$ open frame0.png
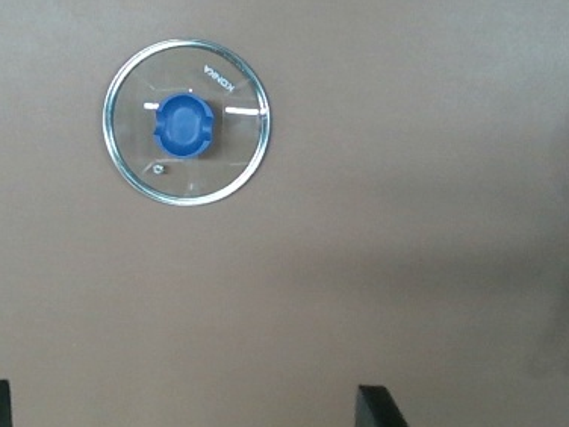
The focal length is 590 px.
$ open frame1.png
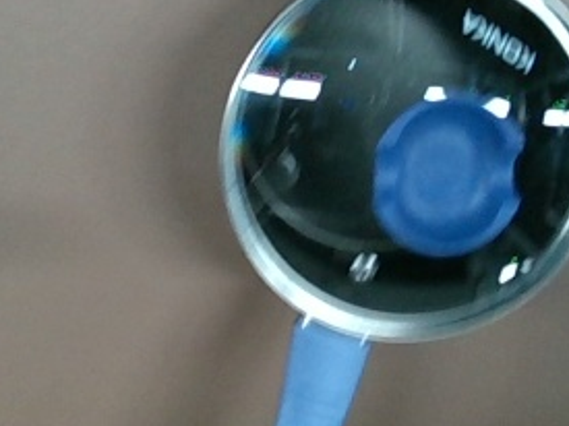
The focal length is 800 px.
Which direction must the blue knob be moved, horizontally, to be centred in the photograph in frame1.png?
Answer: Left
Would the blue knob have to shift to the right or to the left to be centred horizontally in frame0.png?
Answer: Right
